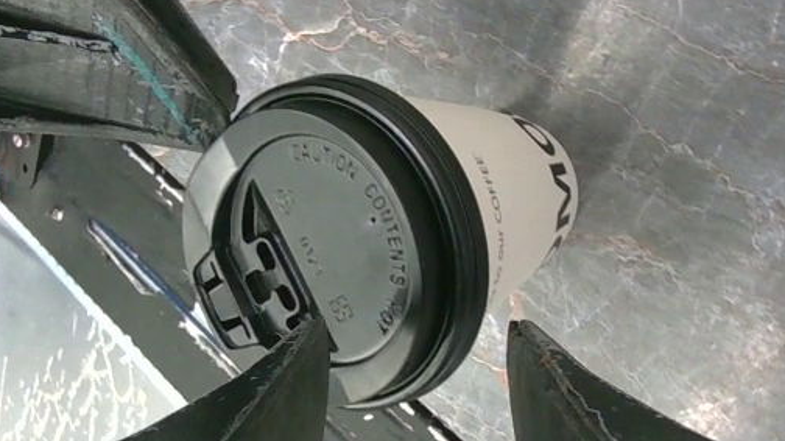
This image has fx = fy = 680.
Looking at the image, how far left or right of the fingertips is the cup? 0.7 cm left.
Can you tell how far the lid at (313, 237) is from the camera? Roughly 16.7 cm.
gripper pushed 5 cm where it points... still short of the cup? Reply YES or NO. NO.
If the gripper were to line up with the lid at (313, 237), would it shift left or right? Left.
